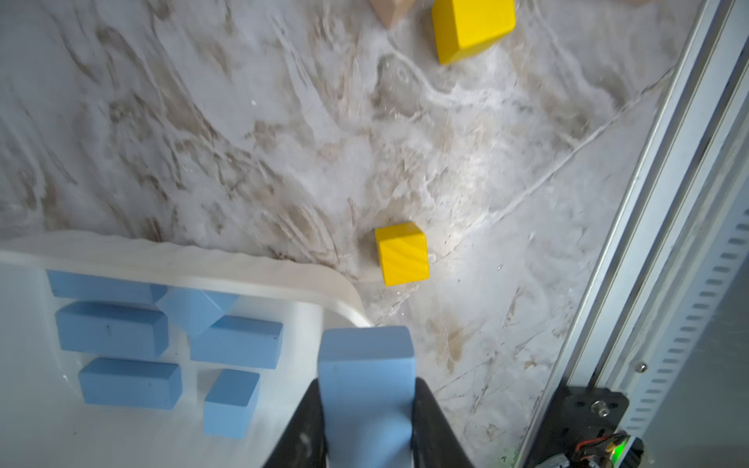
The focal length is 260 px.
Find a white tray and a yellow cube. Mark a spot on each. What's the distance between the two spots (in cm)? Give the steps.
White tray: pixel (89, 439), depth ~ 19.5 cm
Yellow cube: pixel (472, 23), depth ~ 13.1 cm
Gap across the image ~ 35.5 cm
Depth gap = 19.5 - 13.1 = 6.4 cm
Straight-line distance = sqrt(gap across the image**2 + depth gap**2) = sqrt(35.5**2 + 6.4**2) = 36.1 cm
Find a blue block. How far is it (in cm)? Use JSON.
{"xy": [118, 382], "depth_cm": 19.1}
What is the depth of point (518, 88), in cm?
16.9
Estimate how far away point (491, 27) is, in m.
0.132
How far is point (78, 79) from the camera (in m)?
0.150
